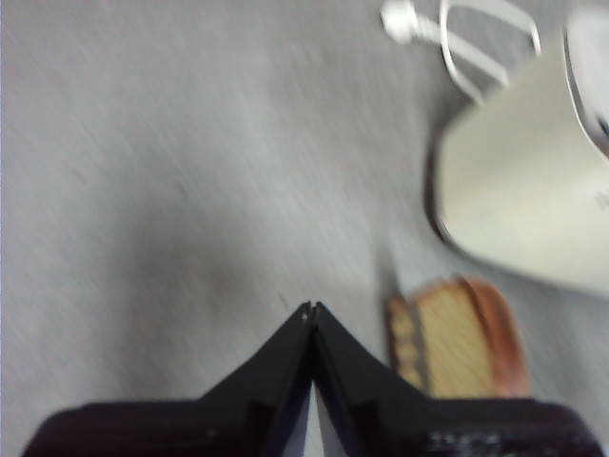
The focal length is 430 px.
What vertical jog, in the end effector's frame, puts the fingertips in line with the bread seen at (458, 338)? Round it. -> 8 cm down.
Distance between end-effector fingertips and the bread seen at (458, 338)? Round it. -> 16 cm.
